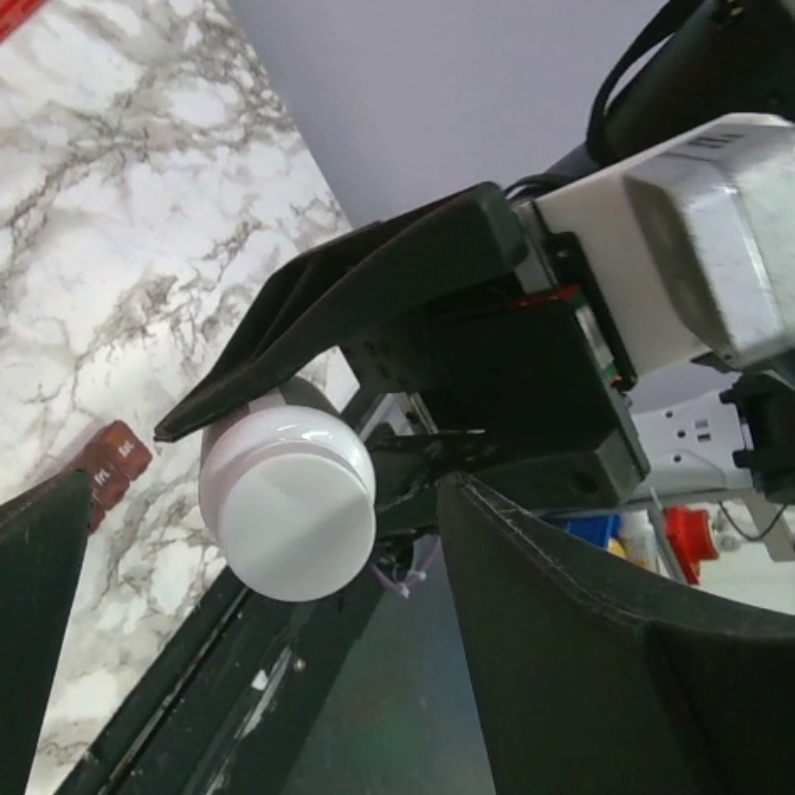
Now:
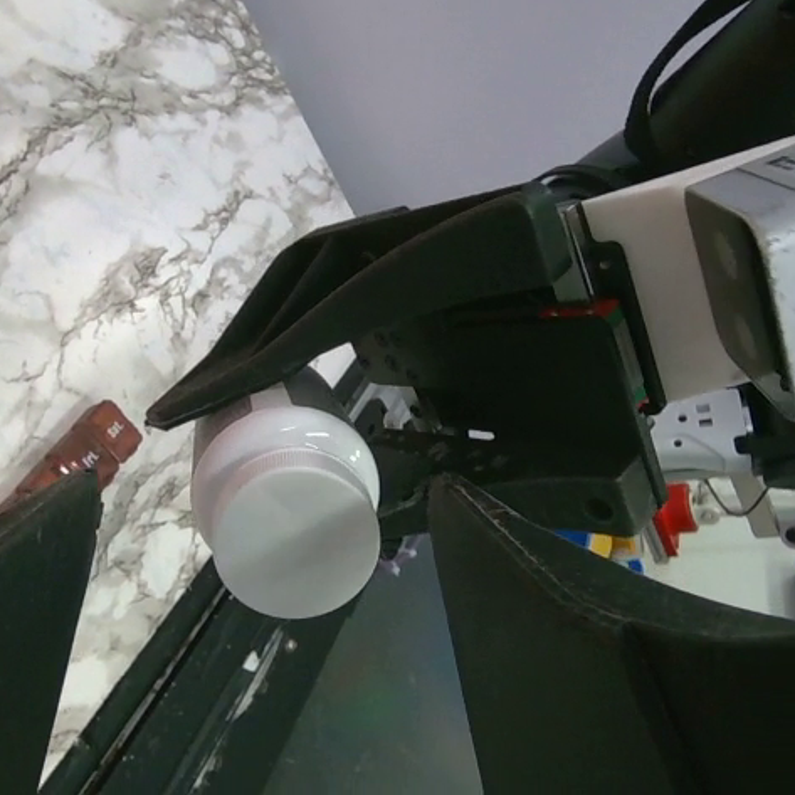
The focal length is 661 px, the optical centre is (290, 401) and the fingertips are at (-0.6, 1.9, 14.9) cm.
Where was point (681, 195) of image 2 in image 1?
[619, 181]
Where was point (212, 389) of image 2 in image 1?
[214, 399]
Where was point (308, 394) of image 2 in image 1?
[303, 396]
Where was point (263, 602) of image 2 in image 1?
[267, 584]
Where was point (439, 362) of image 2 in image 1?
[425, 362]
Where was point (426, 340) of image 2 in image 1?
[410, 342]
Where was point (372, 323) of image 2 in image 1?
[356, 326]
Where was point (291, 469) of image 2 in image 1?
[290, 456]
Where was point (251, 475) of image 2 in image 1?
[252, 465]
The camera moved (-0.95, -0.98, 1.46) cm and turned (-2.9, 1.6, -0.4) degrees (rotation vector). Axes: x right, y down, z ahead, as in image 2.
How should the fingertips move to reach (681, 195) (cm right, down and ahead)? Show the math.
In image 1: (619, 181)
Lens distortion: small
Without the rotation = (619, 181) rotated by (2.9, -1.6, 0.4) degrees = (604, 149)
Shift in x = 604 - 681 = -77 px
Pixels from centre = 604 - 290 = 314 px
Depth = (focal length * move right - pixels from centre * move ahead) / shift = (661 * (-0.95) - 314 * 1.46) / (-77) = (-627.95 - 458.44) / (-77) = -1086.39 / (-77) = 14.1 cm
Right of the camera = (x - centre x) * depth / focal length = (681 - 290) * 14.1 / 661 = 8.3 cm
Down from the camera = (y - centre y) * depth / focal length = (195 - 401) * 14.1 / 661 = -4.4 cm
Offset = (right, down, depth) - fingertips = (8.3, -4.4, 14.1) - (-0.6, 1.9, 14.9) = (8.9, -6.3, -0.8) cm
Between the fingers? no
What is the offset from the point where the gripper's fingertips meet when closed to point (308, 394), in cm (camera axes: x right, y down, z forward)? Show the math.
In image 1: (303, 396)
Lens distortion: small
Without the rotation = (303, 396) rotated by (2.9, -1.6, 0.4) degrees = (285, 363)
Shift in y = 363 - 394 = -31 px
Pixels from centre = 363 - 401 = -38 px
Depth = (focal length * move down - pixels from centre * move ahead) / shift = (661 * (-0.98) - (-38) * 1.46) / (-31) = (-647.78 - (-55.48)) / (-31) = -592.3 / (-31) = 19.1 cm
Right of the camera = (x - centre x) * depth / focal length = (308 - 290) * 19.1 / 661 = 0.5 cm
Down from the camera = (y - centre y) * depth / focal length = (394 - 401) * 19.1 / 661 = -0.2 cm
Offset = (right, down, depth) - fingertips = (0.5, -0.2, 19.1) - (-0.6, 1.9, 14.9) = (1.1, -2.1, 4.2) cm
Between the fingers? no
